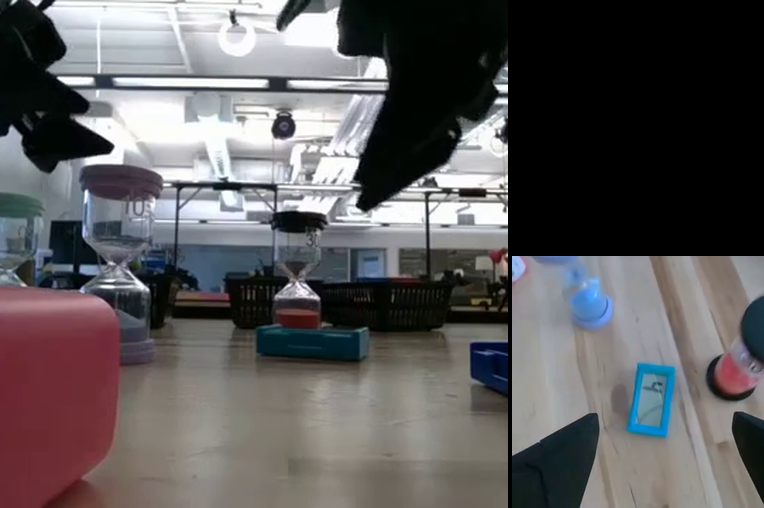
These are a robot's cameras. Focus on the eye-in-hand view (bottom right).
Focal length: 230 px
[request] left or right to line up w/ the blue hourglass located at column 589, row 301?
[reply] left
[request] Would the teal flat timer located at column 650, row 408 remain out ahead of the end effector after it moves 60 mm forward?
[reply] yes
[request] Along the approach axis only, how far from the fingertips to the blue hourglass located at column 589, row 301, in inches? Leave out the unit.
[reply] 4.9
